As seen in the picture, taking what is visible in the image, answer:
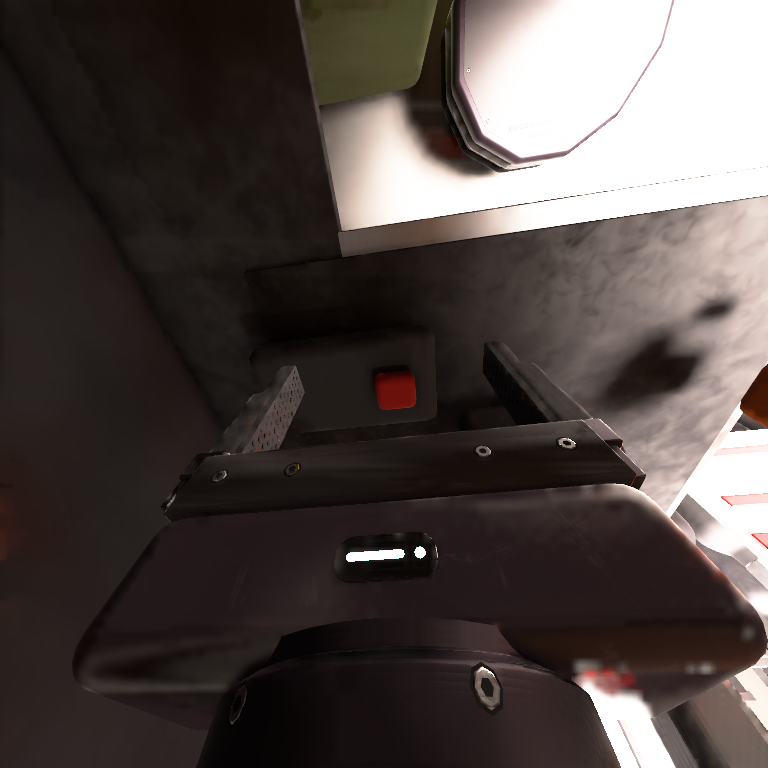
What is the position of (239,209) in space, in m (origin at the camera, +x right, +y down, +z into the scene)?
(-0.182, -0.220, 0.340)

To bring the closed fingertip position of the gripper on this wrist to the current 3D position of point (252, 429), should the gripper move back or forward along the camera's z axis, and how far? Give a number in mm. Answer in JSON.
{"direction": "back", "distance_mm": 51}

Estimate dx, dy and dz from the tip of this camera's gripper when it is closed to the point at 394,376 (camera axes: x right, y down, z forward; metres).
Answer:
(0.011, -0.001, 0.196)

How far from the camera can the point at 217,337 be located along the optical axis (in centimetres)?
42.9

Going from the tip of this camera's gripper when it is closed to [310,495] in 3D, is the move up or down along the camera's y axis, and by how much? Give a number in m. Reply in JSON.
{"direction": "down", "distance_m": 0.036}

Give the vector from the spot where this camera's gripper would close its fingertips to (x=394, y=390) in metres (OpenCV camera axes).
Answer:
(0.011, 0.018, 0.200)

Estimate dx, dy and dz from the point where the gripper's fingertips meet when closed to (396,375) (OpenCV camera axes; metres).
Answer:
(0.013, -0.002, 0.197)

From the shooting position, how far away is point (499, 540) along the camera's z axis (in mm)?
50

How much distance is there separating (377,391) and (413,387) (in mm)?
49

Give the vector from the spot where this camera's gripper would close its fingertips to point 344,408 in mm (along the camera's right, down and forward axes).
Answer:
(-63, 46, 244)

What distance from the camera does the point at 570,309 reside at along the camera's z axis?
0.395m

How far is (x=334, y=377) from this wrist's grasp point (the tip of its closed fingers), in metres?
0.228

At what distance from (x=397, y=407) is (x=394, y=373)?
5.0 centimetres

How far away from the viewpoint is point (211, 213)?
343 mm

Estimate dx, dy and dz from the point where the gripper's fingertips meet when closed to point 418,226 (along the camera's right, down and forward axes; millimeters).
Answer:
(41, -194, 185)

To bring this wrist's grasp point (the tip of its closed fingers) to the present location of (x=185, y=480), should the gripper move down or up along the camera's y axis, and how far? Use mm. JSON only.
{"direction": "down", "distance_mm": 41}

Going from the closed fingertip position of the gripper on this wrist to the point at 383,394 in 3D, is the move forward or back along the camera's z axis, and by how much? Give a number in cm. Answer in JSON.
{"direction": "forward", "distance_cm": 20.4}

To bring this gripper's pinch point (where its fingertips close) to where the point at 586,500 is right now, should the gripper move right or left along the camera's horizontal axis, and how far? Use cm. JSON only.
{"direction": "right", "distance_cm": 3.7}

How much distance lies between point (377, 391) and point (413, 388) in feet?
0.162

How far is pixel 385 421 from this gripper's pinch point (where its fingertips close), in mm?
265
